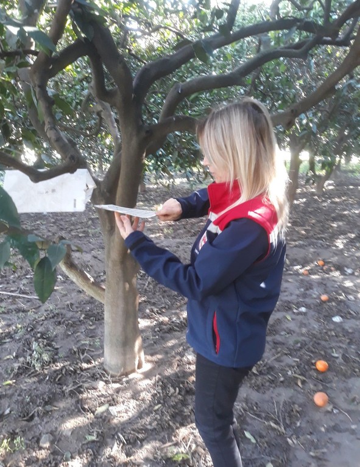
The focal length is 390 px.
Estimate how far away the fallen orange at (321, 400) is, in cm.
247.7
